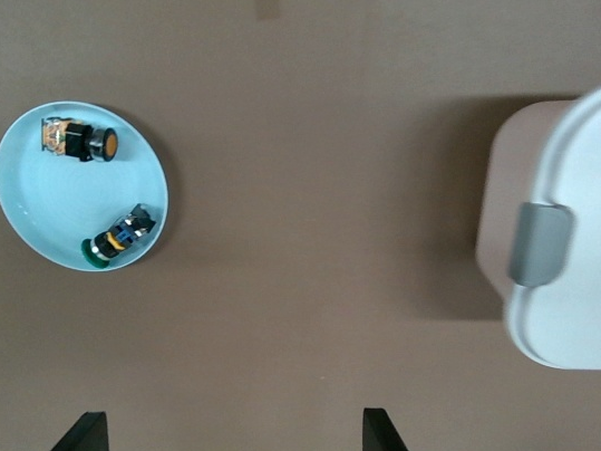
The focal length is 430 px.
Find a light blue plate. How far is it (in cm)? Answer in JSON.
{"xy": [59, 200], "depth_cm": 48.3}
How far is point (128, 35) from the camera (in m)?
0.420
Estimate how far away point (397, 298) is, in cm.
51.8
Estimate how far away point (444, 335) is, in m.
0.535
